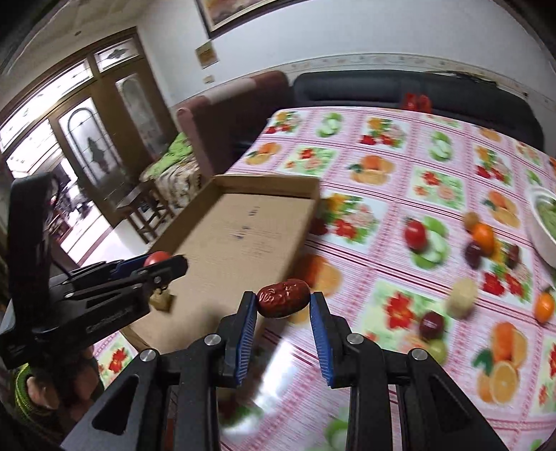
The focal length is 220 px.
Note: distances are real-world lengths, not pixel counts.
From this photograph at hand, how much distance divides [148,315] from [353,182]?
363 millimetres

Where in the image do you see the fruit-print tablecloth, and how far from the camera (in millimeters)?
(383,175), 329 millimeters

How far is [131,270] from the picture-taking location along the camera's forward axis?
172 millimetres

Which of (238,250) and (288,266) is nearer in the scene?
(288,266)

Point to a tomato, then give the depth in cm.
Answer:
[415,234], 21.0 cm

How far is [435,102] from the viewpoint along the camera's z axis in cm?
86.8

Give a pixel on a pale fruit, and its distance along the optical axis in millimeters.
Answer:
(462, 298), 136 millimeters

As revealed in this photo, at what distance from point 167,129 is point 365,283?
11.494 ft

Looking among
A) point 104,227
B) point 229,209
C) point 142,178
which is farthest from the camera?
point 104,227

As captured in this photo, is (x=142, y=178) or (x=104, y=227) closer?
(x=142, y=178)

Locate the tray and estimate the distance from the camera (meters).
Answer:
(240,238), 0.301 meters

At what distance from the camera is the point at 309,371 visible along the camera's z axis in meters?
0.160

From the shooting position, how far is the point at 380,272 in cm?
21.5

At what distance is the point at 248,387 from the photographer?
160 millimetres

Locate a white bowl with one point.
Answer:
(539, 226)

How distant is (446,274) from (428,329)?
3.14 inches

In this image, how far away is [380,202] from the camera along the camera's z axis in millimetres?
291

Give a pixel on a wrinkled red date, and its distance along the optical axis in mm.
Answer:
(283,303), 113 mm

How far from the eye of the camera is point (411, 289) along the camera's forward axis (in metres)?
0.189

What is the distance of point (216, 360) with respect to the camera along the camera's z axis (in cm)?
6.7

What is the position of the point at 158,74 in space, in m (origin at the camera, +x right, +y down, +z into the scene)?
(-1.740, -2.259, 2.290)

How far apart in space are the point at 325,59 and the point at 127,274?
1.849 meters

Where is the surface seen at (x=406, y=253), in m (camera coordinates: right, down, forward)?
(0.148, 0.030, 0.222)
